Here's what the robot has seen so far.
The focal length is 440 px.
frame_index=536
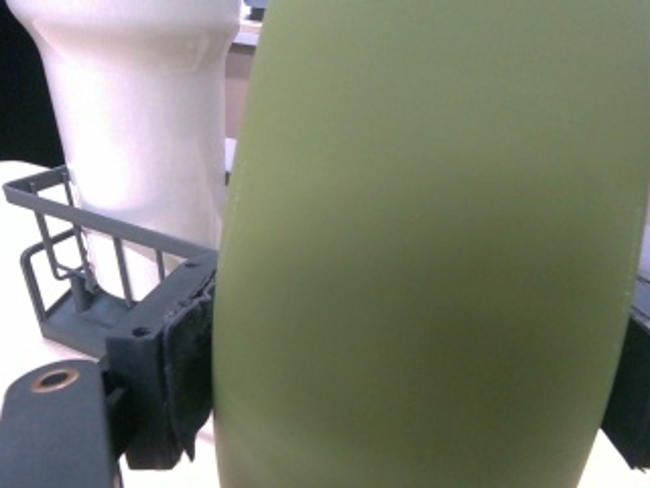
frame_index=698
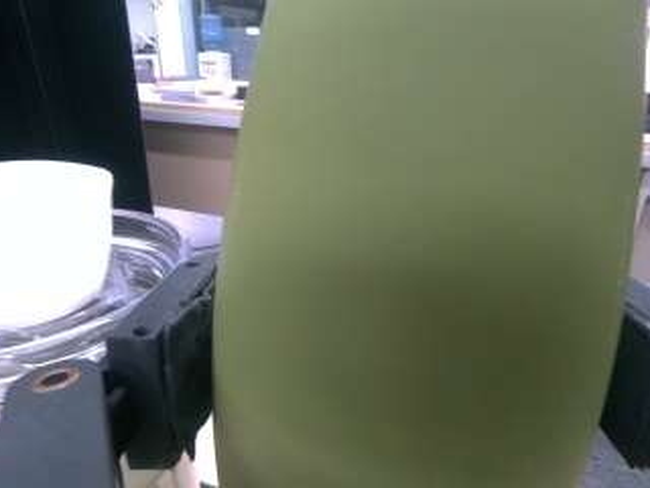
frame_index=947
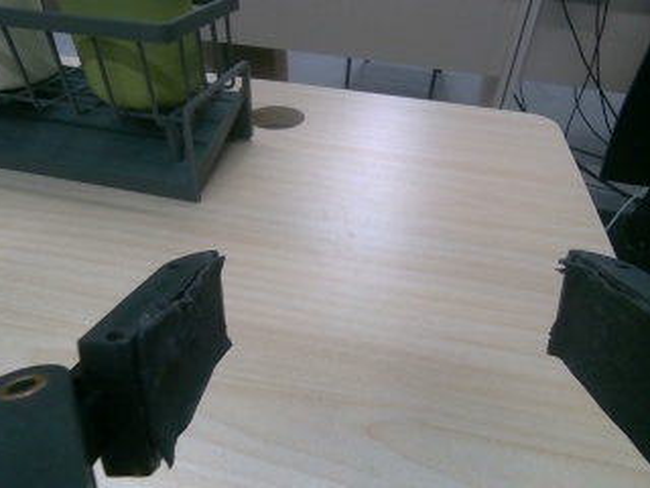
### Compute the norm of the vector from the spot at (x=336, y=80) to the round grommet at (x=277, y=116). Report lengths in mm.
2015

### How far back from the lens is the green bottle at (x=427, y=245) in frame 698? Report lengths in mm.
54

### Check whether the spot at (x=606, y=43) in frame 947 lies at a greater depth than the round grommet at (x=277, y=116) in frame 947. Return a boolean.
True

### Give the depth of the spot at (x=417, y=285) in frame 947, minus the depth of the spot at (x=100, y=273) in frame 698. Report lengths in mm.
93

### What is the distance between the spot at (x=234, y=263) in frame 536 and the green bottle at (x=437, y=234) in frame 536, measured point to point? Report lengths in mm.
28

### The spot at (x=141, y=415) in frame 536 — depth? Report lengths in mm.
66

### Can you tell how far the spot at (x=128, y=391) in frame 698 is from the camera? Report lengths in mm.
70

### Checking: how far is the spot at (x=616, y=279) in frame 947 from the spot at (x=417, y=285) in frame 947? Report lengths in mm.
153

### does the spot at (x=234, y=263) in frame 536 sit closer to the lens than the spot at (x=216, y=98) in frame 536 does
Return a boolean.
True

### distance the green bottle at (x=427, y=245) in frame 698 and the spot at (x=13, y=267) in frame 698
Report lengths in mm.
123

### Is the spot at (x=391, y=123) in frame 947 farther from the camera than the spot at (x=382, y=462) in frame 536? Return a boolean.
True

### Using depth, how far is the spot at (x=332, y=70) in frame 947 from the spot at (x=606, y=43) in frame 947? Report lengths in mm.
1401

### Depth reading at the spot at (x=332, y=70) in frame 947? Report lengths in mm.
2390

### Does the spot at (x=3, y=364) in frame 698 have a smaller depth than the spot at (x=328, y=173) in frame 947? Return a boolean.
True

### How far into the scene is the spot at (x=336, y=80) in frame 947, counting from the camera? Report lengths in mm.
2265

